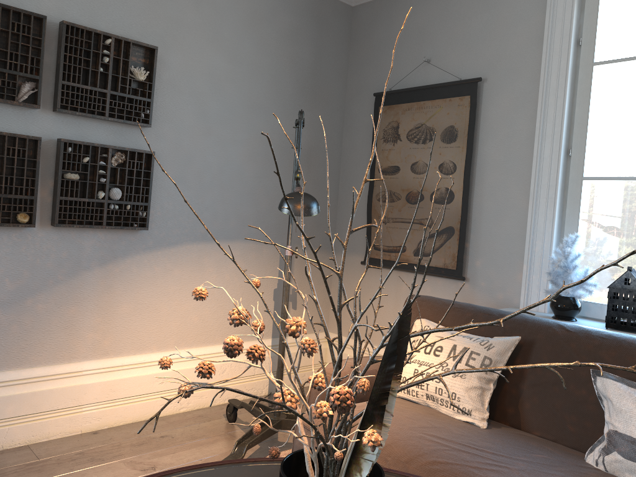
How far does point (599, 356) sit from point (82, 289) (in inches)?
91.7

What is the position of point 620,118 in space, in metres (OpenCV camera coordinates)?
(1.43, -0.55, 2.59)

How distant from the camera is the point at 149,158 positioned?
2.88 metres

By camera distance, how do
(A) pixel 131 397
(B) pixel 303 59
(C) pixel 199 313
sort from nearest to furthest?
(A) pixel 131 397
(C) pixel 199 313
(B) pixel 303 59

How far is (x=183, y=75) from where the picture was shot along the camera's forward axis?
3030mm

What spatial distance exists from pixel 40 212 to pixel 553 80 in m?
2.58

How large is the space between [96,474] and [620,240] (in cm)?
258

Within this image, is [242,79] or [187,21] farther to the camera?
[242,79]

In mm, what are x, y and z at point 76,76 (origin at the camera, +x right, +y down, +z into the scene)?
(-1141, -746, 2598)

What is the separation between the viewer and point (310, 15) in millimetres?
3606

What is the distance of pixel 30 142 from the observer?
2.52m

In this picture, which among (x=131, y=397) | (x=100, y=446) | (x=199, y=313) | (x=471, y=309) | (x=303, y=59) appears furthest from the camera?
(x=303, y=59)

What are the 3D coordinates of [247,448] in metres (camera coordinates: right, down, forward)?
(-0.30, 0.92, 2.36)

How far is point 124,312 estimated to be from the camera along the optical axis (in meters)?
2.91

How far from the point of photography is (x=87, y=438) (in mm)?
2713

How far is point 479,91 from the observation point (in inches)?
122

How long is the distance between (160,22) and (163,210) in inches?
39.1

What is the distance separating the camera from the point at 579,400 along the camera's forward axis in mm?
2019

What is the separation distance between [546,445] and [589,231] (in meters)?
1.17

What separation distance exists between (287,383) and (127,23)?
93.0 inches

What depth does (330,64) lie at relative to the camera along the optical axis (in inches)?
148

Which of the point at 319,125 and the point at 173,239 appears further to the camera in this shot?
the point at 319,125

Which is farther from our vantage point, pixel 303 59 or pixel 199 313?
pixel 303 59
